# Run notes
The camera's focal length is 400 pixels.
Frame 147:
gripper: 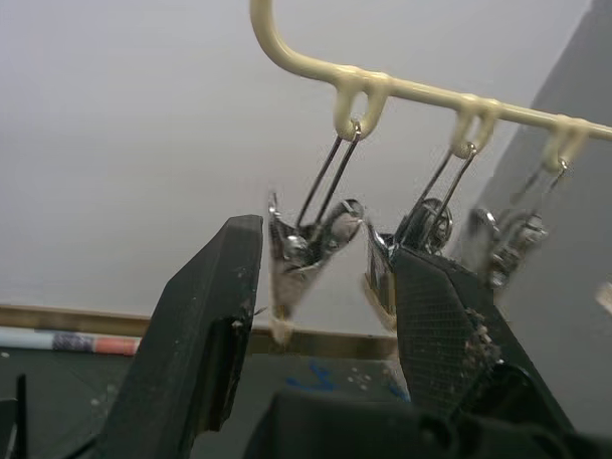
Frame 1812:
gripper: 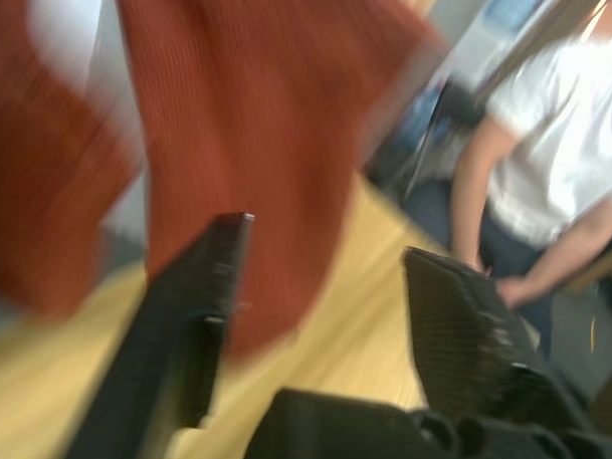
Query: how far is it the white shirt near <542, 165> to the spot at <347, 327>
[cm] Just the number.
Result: 72.7
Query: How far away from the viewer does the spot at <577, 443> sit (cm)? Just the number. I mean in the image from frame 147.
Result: 4.9
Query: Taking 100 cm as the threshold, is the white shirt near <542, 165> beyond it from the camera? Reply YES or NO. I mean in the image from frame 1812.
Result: NO
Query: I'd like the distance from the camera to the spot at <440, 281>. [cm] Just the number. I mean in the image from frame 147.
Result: 8.0
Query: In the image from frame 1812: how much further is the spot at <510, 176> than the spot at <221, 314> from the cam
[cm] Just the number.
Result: 80.6
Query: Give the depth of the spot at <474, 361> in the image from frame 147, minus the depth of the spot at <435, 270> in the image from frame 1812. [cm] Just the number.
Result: -2.2
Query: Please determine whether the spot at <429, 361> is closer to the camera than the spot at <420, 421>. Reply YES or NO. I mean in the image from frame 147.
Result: NO
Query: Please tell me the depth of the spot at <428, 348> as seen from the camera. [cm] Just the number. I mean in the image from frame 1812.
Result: 8.4
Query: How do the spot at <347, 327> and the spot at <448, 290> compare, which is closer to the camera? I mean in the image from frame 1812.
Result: spot at <448, 290>
